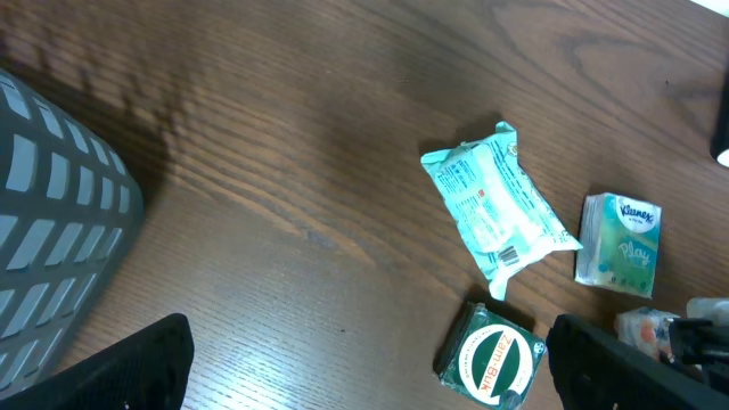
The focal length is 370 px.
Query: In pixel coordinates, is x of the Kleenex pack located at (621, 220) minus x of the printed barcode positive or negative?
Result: positive
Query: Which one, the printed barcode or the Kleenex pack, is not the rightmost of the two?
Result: the printed barcode
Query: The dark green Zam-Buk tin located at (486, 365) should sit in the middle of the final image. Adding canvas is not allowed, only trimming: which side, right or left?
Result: left
